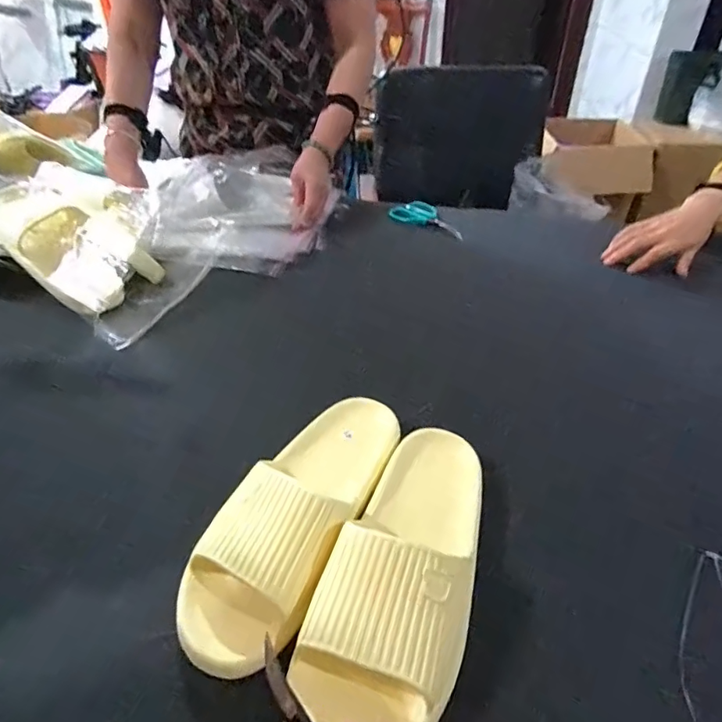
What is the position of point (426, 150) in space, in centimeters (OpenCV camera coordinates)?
(20.0, -64.6, 147.4)

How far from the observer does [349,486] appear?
41.6 centimetres

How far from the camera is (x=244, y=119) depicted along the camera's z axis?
36.34 inches

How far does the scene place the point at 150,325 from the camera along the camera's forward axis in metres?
0.653

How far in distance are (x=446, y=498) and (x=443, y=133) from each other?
4.331ft

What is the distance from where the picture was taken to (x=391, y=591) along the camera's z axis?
31.4cm

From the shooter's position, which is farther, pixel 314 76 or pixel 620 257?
pixel 314 76

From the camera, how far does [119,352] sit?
0.614m

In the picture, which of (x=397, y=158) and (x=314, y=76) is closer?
(x=314, y=76)

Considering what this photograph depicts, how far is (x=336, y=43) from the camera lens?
2.877ft

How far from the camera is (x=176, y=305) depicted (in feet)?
2.227

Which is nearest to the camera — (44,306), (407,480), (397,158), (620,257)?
(407,480)

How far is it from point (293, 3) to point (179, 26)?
0.682ft

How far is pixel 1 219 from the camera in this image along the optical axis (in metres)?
0.686

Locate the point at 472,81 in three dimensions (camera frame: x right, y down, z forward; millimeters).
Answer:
(315, -790, 1359)

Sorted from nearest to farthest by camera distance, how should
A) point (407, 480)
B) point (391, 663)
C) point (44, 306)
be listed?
point (391, 663), point (407, 480), point (44, 306)

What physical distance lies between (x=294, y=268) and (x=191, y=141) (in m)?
0.484

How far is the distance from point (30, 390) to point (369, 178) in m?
1.175

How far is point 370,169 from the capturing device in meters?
1.506

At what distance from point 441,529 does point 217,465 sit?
318 mm

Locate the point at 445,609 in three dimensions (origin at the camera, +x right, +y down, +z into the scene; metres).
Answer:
(0.056, 0.165, 0.318)

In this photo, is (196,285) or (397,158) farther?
(397,158)

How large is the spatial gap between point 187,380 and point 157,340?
2.77 inches
